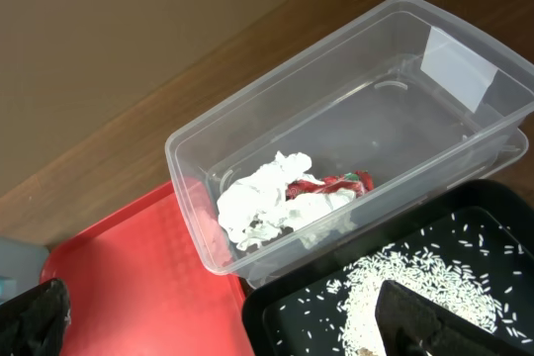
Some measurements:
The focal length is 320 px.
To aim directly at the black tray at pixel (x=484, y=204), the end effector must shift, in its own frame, down.
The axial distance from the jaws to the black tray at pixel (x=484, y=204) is 0.20 metres.
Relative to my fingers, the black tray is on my right.
